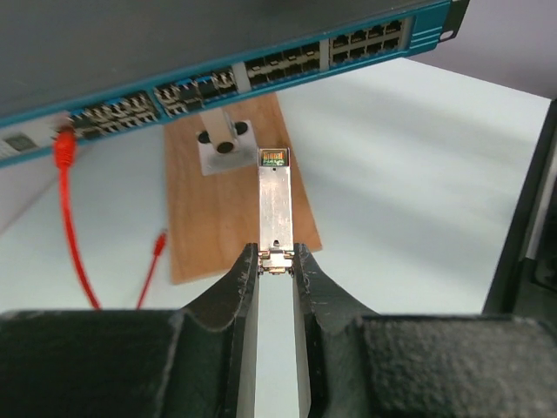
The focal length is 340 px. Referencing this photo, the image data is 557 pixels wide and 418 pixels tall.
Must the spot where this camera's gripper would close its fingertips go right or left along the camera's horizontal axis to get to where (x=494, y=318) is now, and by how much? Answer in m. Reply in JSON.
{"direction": "right", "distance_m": 0.024}

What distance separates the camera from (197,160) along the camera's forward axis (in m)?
0.573

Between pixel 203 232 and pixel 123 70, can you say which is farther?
pixel 203 232

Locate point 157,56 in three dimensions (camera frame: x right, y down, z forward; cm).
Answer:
(-9.1, -11.5, 24.9)

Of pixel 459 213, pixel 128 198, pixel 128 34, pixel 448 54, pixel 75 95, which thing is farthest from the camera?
pixel 448 54

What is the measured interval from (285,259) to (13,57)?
11.24 inches

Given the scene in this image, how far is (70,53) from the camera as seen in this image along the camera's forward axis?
0.262m

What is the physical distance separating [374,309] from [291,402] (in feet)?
0.507

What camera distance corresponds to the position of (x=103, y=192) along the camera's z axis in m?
0.570

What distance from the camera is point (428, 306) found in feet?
1.456

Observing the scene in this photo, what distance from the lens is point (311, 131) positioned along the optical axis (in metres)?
0.599

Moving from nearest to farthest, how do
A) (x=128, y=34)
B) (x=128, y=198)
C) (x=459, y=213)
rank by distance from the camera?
(x=128, y=34), (x=459, y=213), (x=128, y=198)

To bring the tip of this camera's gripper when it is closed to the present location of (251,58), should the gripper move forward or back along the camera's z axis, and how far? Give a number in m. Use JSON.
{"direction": "forward", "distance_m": 0.094}

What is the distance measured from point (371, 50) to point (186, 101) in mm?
152

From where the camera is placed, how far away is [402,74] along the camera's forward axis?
2.141 feet

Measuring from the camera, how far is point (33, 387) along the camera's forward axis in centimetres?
3.0

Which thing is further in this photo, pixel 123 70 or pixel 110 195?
pixel 110 195

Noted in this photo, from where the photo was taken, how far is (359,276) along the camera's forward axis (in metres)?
0.470

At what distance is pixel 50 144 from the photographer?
0.269 m

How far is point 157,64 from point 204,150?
33.6 centimetres

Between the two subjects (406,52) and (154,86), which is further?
(406,52)

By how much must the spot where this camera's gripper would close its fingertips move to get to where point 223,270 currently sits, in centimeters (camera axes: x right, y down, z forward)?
(-8.0, 6.4, 32.6)

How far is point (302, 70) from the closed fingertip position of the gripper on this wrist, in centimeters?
17.6

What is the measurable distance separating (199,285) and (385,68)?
53.4 centimetres

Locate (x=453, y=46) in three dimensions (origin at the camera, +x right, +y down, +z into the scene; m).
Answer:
(0.339, -0.325, 0.663)

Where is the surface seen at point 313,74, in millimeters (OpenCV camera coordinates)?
(26, -111, 274)

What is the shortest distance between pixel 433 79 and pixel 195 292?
57.1 centimetres
